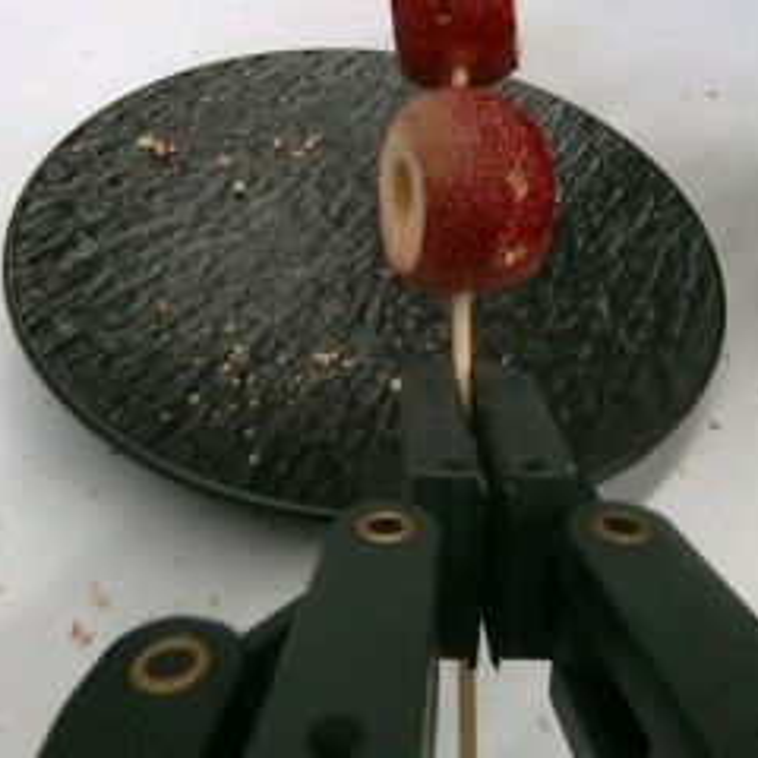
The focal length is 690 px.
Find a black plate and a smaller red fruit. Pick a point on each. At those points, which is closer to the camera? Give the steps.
Black plate: pixel (222, 330), depth ≈ 18.7 cm
Smaller red fruit: pixel (465, 156), depth ≈ 7.9 cm
Depths: 7.9 < 18.7
Closer to the camera: smaller red fruit
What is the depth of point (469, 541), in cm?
7.7
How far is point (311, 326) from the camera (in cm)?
19.3
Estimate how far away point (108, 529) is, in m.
0.16
